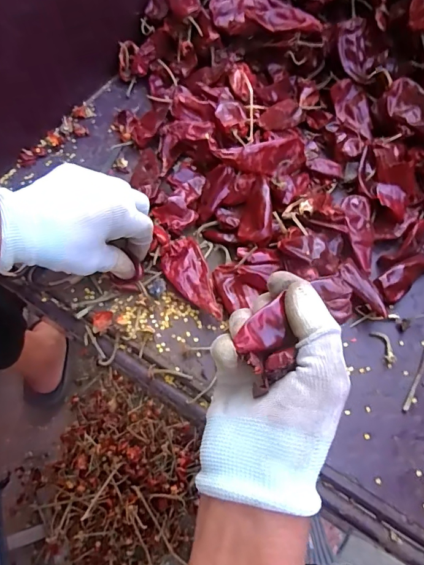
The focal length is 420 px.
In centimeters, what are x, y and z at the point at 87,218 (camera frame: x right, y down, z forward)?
(-9.4, -4.9, 30.9)

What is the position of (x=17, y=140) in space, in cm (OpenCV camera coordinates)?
(-22.9, -16.7, 47.7)

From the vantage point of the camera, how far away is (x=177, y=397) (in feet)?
1.182

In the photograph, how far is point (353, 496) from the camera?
335mm

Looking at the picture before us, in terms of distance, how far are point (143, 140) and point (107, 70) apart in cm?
14.2

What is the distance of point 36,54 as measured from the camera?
0.437 m

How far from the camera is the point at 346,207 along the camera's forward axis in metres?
0.429

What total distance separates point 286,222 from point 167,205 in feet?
0.394

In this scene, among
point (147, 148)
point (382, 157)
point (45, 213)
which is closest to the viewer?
point (45, 213)

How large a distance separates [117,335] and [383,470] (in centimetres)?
24.4

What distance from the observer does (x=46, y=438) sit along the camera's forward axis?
0.734 m

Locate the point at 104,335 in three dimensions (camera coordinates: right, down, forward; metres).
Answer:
(-0.100, 0.049, 0.381)

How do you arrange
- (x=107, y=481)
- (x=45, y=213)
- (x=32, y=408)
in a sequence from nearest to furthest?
(x=45, y=213), (x=107, y=481), (x=32, y=408)

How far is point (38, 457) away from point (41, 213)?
582mm

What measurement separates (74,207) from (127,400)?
52.9 cm

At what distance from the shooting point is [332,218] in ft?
1.336

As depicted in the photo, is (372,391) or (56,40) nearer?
(372,391)

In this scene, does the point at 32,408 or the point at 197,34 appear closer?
the point at 197,34

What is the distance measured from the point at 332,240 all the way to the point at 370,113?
0.176 m

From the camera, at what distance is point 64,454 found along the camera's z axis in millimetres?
718

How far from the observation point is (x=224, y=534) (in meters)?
0.219

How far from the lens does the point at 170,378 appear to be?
36.9cm

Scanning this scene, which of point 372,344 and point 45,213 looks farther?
point 372,344
